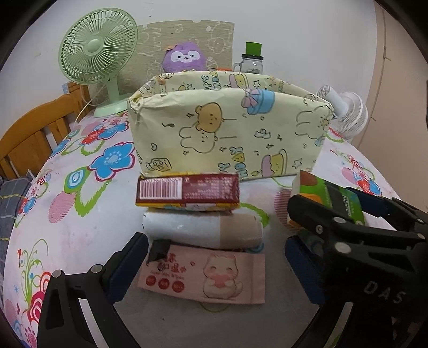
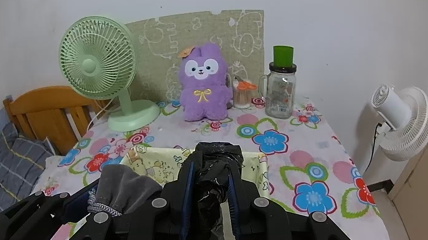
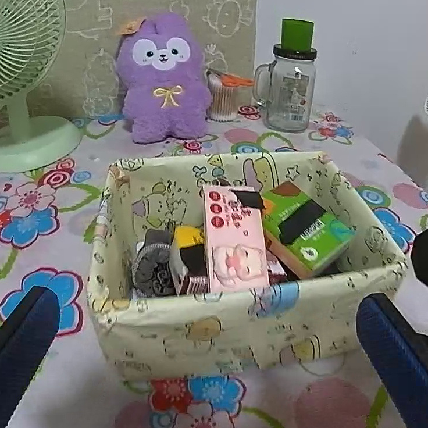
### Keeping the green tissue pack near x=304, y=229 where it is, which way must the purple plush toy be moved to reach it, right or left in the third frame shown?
right

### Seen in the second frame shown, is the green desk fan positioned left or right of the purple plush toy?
left

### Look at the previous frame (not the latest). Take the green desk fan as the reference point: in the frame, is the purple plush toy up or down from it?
down

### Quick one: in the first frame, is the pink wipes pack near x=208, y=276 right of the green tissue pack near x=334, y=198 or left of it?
left

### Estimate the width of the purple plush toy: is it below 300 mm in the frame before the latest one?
Yes.

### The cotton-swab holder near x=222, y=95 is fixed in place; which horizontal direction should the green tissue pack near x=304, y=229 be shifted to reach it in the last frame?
left

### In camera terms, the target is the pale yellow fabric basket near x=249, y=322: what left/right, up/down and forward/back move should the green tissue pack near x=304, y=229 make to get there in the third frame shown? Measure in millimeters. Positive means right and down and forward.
(-45, 46, -56)

